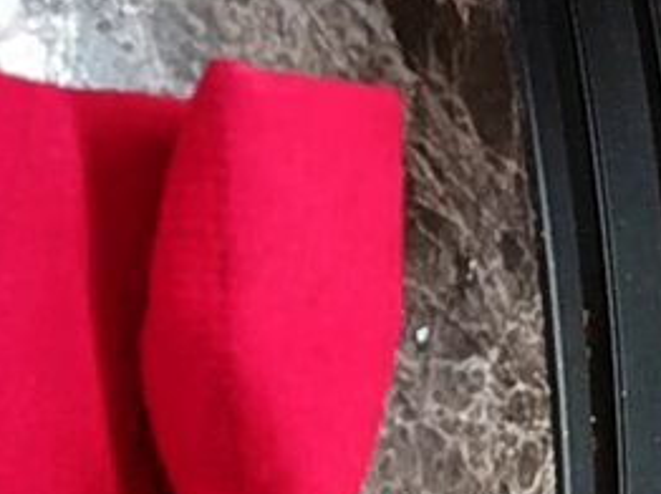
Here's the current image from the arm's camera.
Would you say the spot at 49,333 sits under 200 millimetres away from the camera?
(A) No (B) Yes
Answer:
B
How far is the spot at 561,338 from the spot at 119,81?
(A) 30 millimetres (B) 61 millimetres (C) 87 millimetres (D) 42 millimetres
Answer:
C
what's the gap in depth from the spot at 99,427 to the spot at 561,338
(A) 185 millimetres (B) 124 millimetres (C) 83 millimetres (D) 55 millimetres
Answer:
D
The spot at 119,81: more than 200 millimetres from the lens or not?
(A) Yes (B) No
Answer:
B
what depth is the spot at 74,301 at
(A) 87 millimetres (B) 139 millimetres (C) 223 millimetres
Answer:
A
